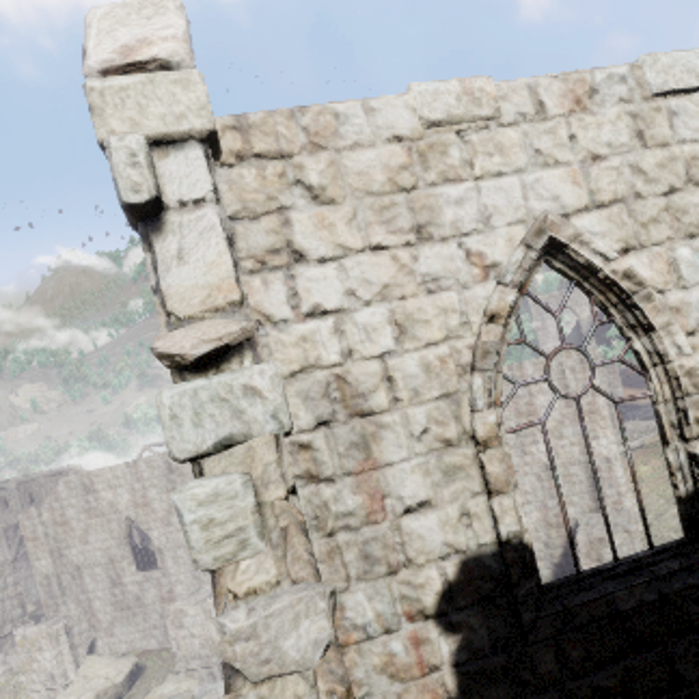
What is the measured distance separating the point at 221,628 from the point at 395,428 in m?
2.97

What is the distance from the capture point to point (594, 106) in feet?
19.3

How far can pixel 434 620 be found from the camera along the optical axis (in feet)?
17.2

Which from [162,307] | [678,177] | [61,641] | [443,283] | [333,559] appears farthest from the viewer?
[61,641]

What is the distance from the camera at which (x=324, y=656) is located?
256 centimetres

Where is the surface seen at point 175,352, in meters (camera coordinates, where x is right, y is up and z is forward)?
(-0.80, -0.02, 3.43)

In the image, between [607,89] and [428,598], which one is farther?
[607,89]

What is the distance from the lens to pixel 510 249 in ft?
18.5

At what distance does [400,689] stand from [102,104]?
4382mm

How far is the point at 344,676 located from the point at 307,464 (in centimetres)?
278

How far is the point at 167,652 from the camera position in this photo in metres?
35.4

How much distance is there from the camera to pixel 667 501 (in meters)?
29.7

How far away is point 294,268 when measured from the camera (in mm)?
5427

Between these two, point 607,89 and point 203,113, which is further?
point 607,89

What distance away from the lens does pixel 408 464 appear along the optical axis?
535cm

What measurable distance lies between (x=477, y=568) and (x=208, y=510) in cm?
300

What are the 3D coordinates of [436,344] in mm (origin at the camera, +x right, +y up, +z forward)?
(715, 37, 5491)

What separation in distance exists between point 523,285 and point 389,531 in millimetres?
2318

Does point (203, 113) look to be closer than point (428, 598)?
Yes

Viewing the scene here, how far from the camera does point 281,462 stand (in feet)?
11.1

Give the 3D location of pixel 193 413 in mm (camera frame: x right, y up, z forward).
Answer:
(-716, -307, 3363)

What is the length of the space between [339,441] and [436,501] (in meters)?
0.90

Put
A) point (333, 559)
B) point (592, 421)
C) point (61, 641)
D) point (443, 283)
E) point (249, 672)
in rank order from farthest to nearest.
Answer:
point (61, 641), point (592, 421), point (443, 283), point (333, 559), point (249, 672)
